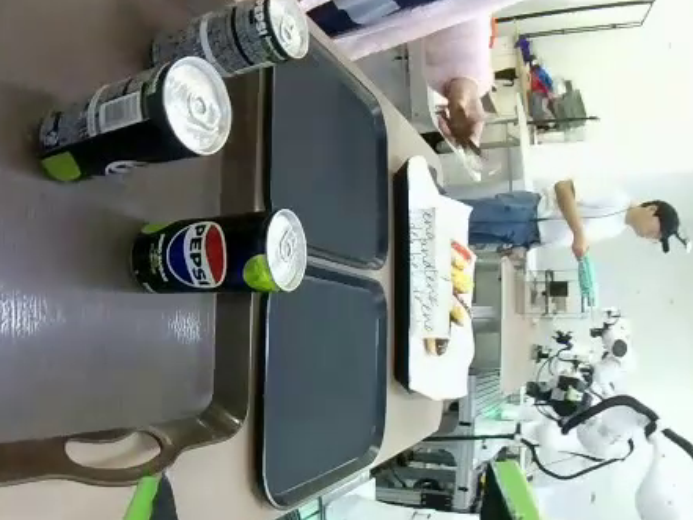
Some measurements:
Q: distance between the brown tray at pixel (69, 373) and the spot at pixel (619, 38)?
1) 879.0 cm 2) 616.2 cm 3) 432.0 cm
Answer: 3
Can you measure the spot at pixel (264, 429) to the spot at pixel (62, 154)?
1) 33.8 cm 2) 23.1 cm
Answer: 1
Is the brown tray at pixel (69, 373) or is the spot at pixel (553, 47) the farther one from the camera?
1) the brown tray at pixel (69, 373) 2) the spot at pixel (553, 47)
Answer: 2
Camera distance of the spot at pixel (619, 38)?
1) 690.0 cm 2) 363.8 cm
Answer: 2
